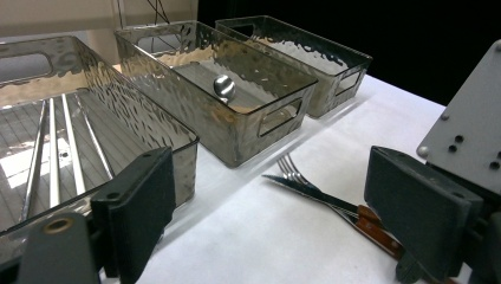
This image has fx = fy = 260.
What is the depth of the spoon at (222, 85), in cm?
40.1
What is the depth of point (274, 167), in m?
0.311
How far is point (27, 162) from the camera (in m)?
0.256
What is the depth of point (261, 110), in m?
0.265
